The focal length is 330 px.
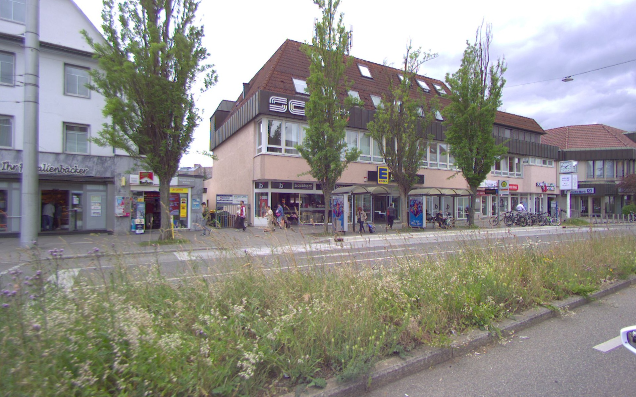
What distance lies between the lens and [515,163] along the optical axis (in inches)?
1498

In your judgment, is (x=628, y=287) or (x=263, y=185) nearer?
(x=628, y=287)

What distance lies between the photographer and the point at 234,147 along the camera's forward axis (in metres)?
26.8

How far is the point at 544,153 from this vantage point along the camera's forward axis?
3868cm

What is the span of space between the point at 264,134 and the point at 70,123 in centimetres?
1109

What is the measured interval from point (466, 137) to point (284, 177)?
13949mm

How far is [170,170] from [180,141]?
4.38 feet

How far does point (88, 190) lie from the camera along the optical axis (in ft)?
57.3

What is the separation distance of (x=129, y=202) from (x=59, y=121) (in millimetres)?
5169

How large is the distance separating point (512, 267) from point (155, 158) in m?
13.7

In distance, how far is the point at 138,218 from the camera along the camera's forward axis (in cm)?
1767

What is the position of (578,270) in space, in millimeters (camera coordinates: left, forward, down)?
(-4504, 5683, 1173)

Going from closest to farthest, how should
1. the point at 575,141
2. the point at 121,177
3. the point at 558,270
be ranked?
the point at 558,270
the point at 121,177
the point at 575,141

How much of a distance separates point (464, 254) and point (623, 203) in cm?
4159

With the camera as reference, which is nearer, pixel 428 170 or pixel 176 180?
pixel 176 180

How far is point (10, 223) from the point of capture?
51.5 feet

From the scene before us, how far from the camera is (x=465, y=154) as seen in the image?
2254 centimetres

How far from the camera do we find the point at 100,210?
17.7m

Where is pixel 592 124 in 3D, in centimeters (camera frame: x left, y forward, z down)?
(-3581, 4300, -963)

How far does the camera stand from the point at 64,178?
16809mm

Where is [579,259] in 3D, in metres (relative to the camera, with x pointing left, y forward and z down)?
(-4.86, 6.13, 1.07)

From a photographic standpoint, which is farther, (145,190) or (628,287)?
(145,190)

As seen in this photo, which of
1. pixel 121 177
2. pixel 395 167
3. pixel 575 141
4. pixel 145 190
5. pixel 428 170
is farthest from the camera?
pixel 575 141
